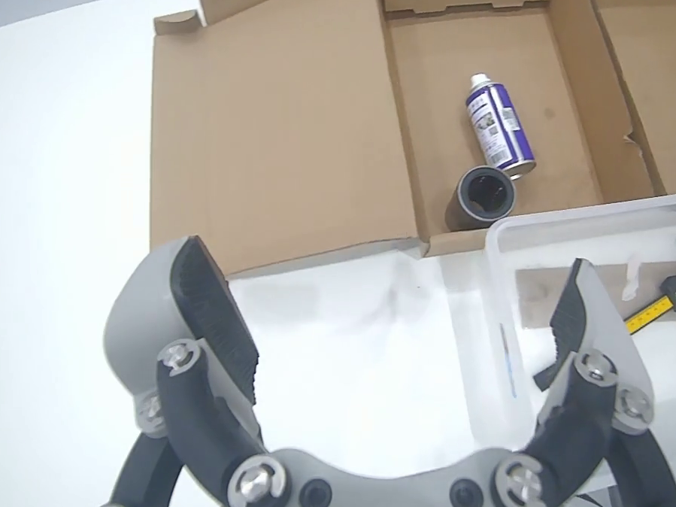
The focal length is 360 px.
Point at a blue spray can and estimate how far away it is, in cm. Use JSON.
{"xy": [492, 114], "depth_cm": 35.3}
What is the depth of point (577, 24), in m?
0.382
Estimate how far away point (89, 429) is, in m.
0.326
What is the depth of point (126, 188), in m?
0.380
